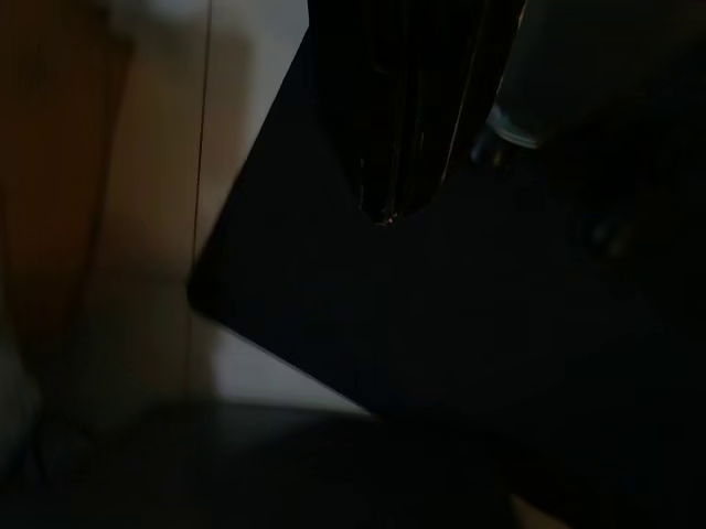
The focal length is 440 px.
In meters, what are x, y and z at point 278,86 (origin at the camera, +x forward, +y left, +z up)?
(0.605, 0.104, 0.257)

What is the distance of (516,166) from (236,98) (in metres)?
0.395

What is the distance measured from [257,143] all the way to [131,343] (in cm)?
42.8

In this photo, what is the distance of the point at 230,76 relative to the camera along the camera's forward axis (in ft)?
2.020

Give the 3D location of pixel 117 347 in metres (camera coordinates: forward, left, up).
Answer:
(0.783, 0.425, -0.138)

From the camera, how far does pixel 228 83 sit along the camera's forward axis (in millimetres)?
617

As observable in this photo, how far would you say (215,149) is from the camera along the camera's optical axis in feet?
2.083

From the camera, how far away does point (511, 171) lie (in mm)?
556

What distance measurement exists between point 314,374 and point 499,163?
39.1cm

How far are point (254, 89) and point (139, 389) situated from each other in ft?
1.829

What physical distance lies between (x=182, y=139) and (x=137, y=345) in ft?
1.223

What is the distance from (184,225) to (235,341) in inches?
7.69

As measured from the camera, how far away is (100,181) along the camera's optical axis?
0.620 m

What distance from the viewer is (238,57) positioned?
61.0 cm

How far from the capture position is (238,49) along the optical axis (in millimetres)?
608

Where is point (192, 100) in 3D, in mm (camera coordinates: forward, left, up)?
(627, 232, 246)

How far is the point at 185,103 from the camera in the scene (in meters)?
0.629

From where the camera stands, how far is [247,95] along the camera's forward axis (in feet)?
2.020
